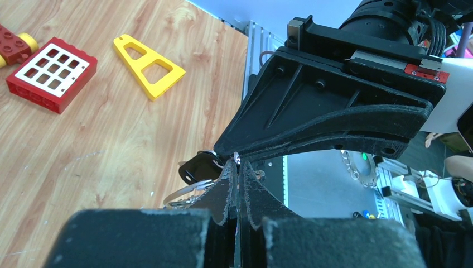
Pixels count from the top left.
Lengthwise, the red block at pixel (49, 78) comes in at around 0.099 m.
